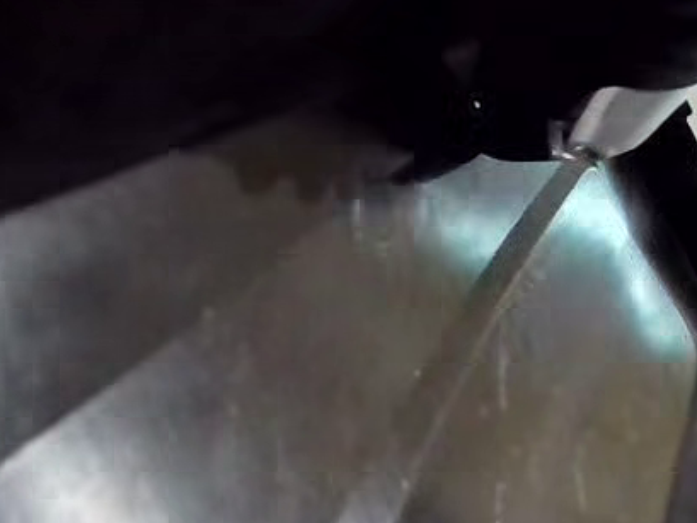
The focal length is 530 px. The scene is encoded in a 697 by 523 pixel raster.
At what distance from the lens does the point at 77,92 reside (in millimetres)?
61

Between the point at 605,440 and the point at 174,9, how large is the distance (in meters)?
0.151

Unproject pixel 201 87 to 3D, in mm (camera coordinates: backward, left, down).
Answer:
(-93, 26, -31)

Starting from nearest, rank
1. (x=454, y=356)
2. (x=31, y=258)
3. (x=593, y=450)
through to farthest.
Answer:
(x=31, y=258) → (x=454, y=356) → (x=593, y=450)

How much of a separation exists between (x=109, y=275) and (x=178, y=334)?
1.1 centimetres

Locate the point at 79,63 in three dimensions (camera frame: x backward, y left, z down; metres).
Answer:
(-0.060, 0.032, -0.024)

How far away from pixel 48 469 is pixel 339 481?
36 mm

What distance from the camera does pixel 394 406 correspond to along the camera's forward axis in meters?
0.081

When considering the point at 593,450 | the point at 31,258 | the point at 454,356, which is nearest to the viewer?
the point at 31,258

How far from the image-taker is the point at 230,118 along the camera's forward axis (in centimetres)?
9.7

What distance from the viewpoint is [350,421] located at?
73 mm

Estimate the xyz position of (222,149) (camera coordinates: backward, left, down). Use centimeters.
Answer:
(-9.2, 2.2, -2.0)

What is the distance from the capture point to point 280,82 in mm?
120

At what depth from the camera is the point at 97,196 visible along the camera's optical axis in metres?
0.065

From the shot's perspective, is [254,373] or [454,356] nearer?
[254,373]

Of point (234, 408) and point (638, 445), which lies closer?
point (234, 408)

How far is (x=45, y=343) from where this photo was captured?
1.94 inches

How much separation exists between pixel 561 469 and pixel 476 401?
46mm

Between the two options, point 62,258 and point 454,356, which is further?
point 454,356

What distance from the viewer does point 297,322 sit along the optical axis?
0.073 meters

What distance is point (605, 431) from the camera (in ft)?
0.515

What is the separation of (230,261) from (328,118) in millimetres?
60

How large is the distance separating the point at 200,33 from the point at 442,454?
8.8 cm
